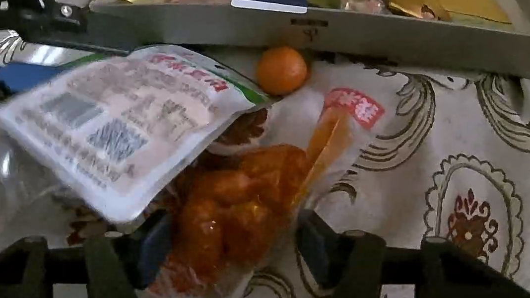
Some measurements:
Question: Left or right: which way does the grey tray at (329, 28) travel to reach the patterned cloth at (478, 182) in this shot?
Answer: right

Question: Does the width of the small orange fruit at (282, 71) exceed 8.3 centimeters? True or false?
Answer: false

Question: Is the orange snack bag at (240, 201) a place that the small orange fruit at (282, 71) reaches by moving closer to the camera or farther from the camera?
Answer: closer

Question: Does the orange snack bag at (240, 201) have to move farther from or closer to the camera to get to the grey tray at (329, 28)?
Answer: farther

Question: If a person carried the small orange fruit at (282, 71) to the patterned cloth at (478, 182), would they be moving it farther from the camera or closer to the camera?
Answer: closer

Question: Keeping the grey tray at (329, 28) where it is, which way must the orange snack bag at (240, 201) be moved to reach it, right or left?
Answer: right

Question: Horizontal direction for moving the patterned cloth at (478, 182) to the small orange fruit at (282, 71)? (left/right)
Answer: left

